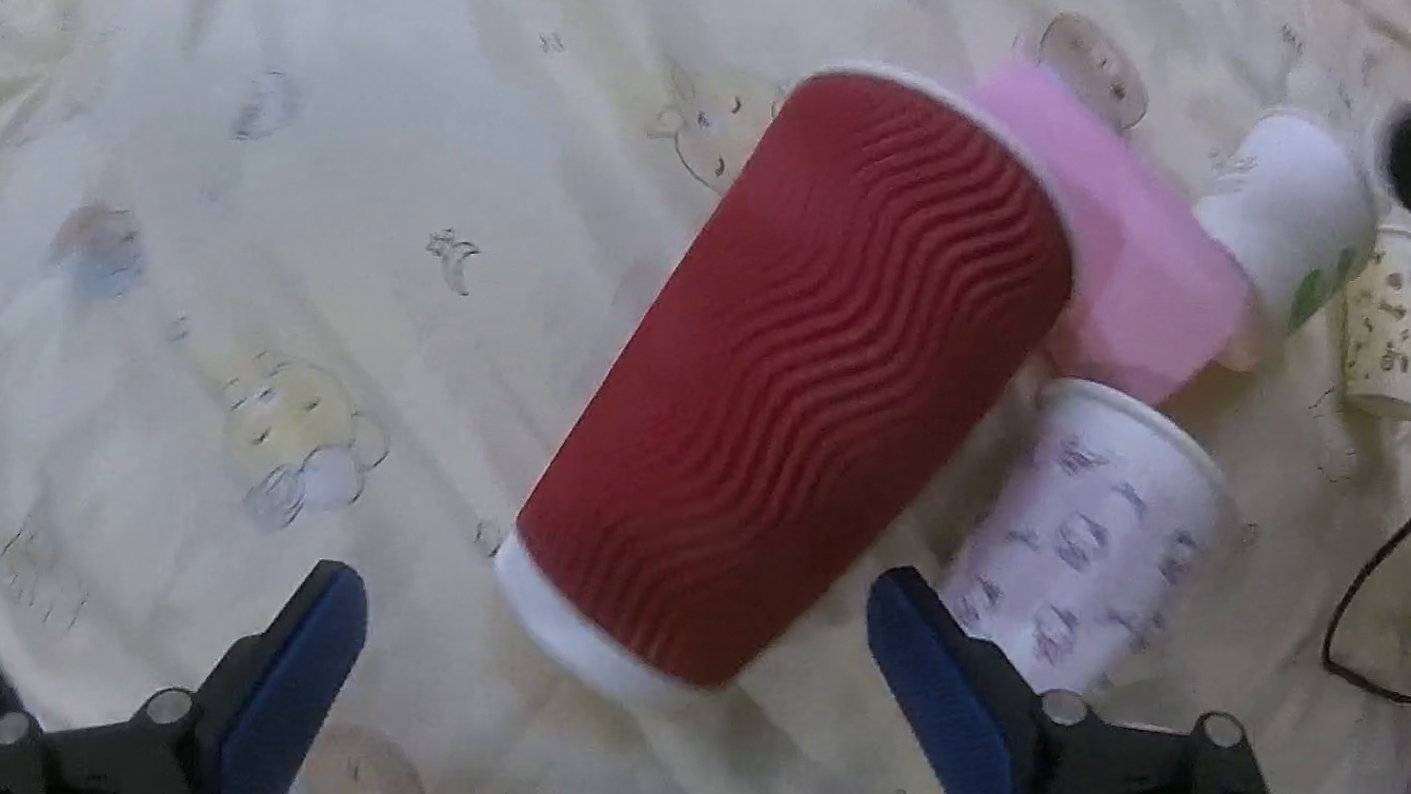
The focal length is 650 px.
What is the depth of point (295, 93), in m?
0.198
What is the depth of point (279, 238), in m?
0.187
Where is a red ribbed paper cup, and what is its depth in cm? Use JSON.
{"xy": [882, 269], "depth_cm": 10.4}
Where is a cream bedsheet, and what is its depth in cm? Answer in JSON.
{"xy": [291, 136], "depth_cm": 19.4}
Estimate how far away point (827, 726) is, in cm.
15.2
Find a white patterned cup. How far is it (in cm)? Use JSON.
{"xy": [1104, 525], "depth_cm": 10.5}
